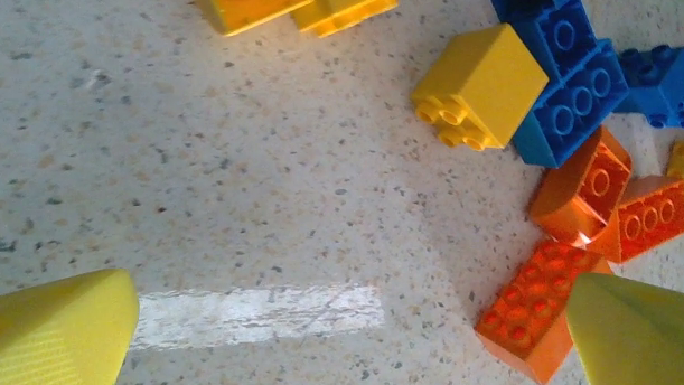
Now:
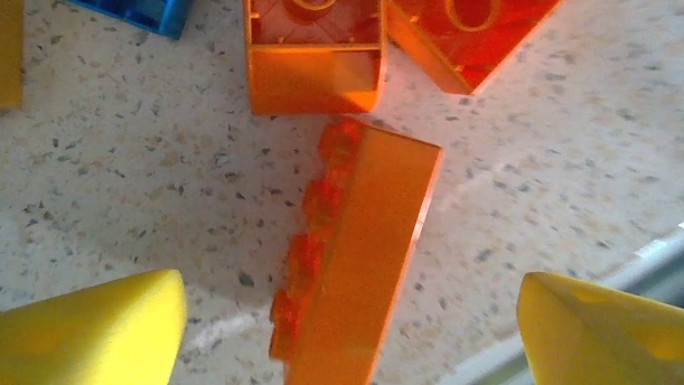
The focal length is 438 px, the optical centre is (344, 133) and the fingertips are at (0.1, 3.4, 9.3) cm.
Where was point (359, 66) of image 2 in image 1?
[599, 227]
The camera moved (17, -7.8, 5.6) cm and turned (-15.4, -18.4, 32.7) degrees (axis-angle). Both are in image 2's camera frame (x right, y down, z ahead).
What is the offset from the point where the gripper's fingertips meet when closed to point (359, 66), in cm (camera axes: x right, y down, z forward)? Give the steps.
Match in image 1: (599, 227)
Lens distortion: small
Without the rotation = (599, 227) rotated by (15.4, 18.4, -32.7) degrees = (824, -130)
Disparity in x = 824 - 359 = 465 px
Pixels from centre = 824 - 344 = 480 px
Depth = (focal length * move right - pixels from centre * move ahead) / disparity = (438 * 17 - 480 * 5.6) / 465 = (7446 - 2688) / 465 = 4758 / 465 = 10.2 cm
Right of the camera = (x - centre x) * depth / focal length = (359 - 344) * 10.2 / 438 = 0.3 cm
Down from the camera = (y - centre y) * depth / focal length = (66 - 133) * 10.2 / 438 = -1.6 cm
From the fingertips = (right, down, depth) - fingertips = (0.3, -1.6, 10.2) - (0.1, 3.4, 9.3) = (0.2, -5.0, 0.9) cm
Between the fingers? no
